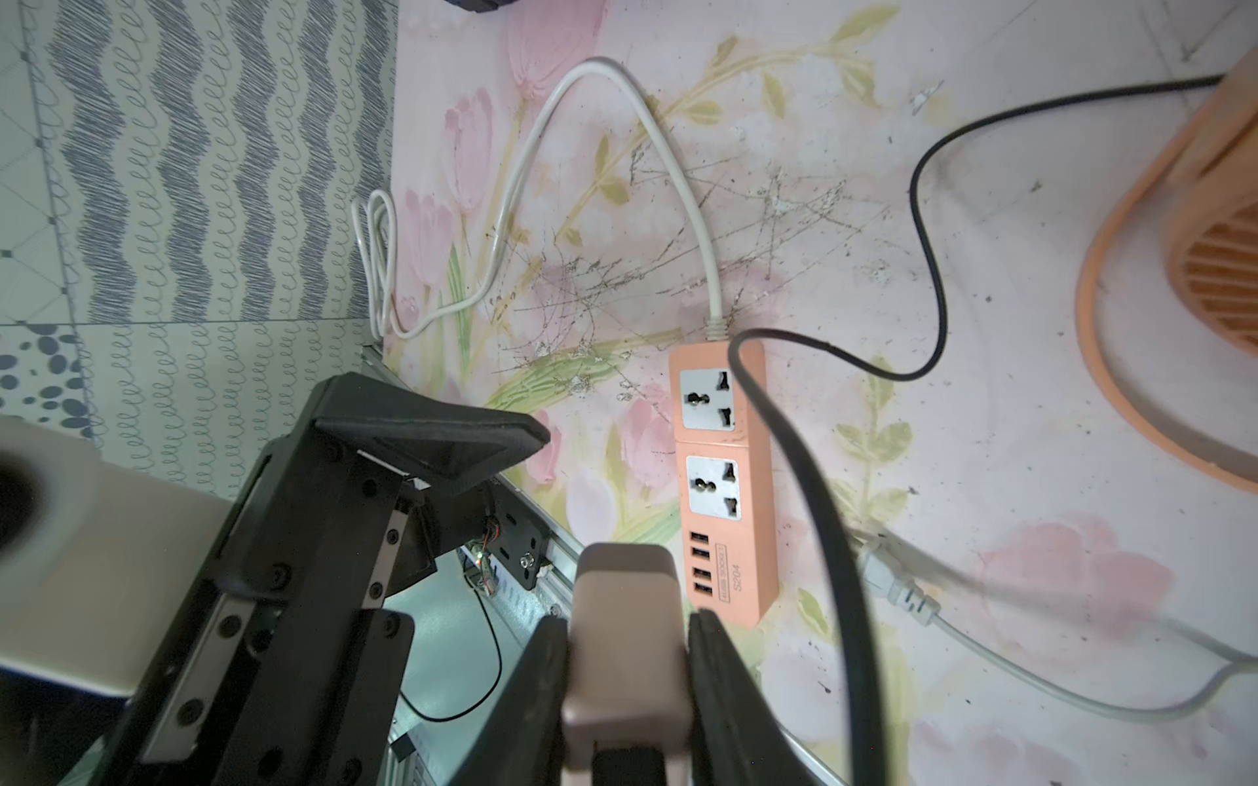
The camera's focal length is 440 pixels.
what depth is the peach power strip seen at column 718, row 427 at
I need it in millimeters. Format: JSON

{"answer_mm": 257}

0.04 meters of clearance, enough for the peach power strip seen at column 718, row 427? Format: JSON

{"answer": false}

